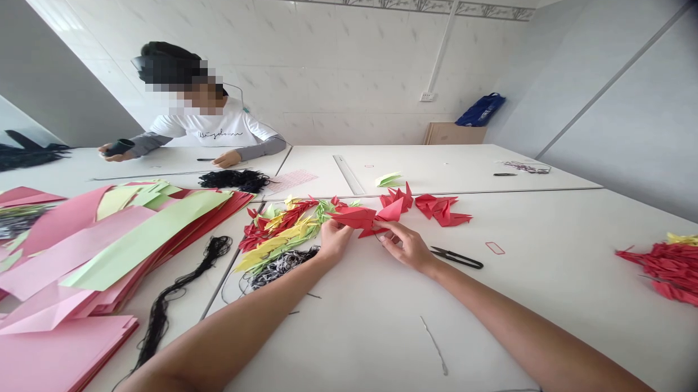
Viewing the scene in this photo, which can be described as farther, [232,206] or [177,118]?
[177,118]

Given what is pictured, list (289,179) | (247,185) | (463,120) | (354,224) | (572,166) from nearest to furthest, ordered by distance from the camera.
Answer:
(354,224) < (247,185) < (289,179) < (572,166) < (463,120)

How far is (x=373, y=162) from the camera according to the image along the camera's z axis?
2.643ft

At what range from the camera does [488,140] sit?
1.76 meters

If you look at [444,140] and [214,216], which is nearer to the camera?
[214,216]

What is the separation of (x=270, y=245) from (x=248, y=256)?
4.4 centimetres

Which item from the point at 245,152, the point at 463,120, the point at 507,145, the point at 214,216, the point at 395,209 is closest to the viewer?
the point at 395,209

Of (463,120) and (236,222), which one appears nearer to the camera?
(236,222)

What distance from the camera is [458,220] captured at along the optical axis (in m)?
0.46

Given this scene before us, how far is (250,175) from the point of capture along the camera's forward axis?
0.64m

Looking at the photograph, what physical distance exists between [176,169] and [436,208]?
969 millimetres

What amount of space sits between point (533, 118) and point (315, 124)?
1793 millimetres

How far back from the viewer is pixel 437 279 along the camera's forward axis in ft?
0.98

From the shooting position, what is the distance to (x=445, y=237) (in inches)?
16.67

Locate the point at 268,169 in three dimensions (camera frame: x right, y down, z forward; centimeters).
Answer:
(-32.0, -14.0, 73.0)

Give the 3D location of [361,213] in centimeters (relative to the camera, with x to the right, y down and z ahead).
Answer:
(2.5, 4.5, 34.9)

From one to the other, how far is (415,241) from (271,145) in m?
0.86

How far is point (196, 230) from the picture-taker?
45.2 cm

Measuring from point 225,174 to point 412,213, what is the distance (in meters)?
0.62

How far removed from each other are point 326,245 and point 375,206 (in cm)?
25.8

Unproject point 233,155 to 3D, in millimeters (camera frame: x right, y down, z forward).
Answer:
(-464, -216, 746)

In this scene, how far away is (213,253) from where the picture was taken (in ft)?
1.28

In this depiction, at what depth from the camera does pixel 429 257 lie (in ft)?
1.03
